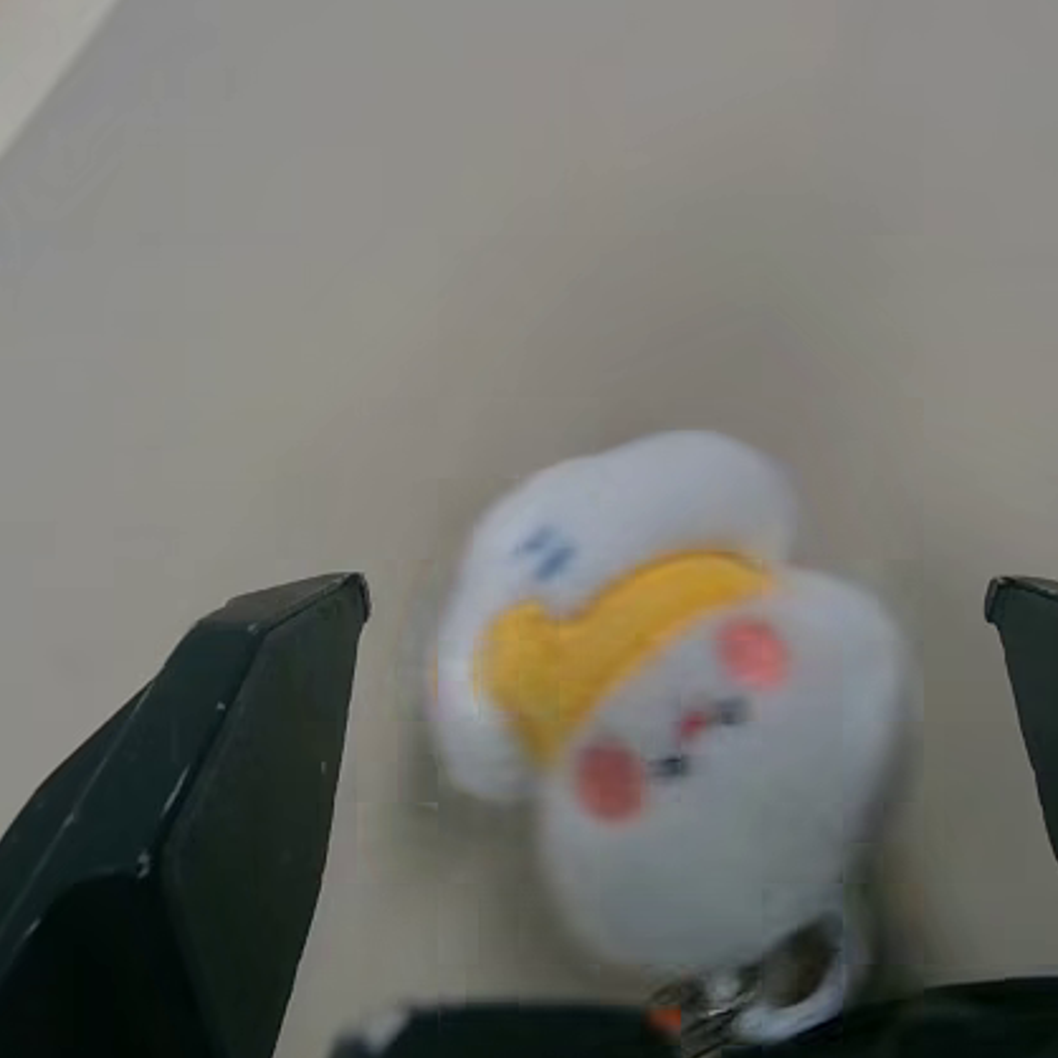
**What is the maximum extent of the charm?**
approximately 0.072 meters

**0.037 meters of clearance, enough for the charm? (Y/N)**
N

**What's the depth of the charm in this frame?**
approximately 0.108 meters

